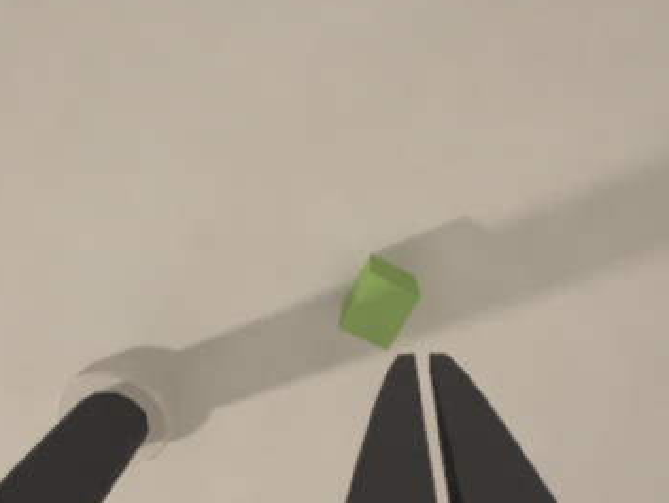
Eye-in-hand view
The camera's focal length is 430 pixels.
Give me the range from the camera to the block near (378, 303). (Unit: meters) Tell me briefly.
The camera is separated from the block near (378, 303) by 0.290 m.
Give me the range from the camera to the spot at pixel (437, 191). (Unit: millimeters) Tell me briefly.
The distance from the camera to the spot at pixel (437, 191) is 300 mm.
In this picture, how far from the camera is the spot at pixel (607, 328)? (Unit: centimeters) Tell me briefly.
Seen from the camera, the spot at pixel (607, 328) lies at a depth of 32.1 cm.
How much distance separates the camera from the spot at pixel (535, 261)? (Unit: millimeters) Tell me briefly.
The spot at pixel (535, 261) lies at roughly 309 mm from the camera.
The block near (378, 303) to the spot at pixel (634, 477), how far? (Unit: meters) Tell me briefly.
The distance separating the block near (378, 303) and the spot at pixel (634, 477) is roughly 0.299 m.
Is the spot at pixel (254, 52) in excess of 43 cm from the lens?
No.
